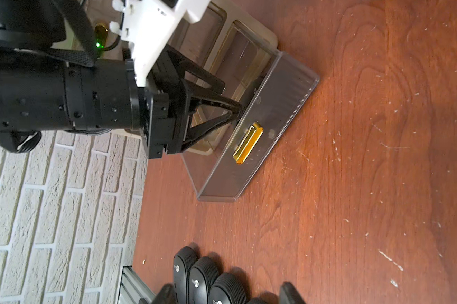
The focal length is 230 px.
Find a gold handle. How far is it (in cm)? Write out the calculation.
Pixel: (255, 130)
Edge pixels: (236, 161), (259, 125)
Span in the image = √((259 − 236)² + (161 − 125)²) = 43 px
Real span ≈ 4.9 cm
Depth = focal length × real span / span in the image = 230 × 4.9 / 43 = 26.2 cm
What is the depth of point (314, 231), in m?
0.233
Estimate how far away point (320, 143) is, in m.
0.244
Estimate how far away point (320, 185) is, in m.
0.236
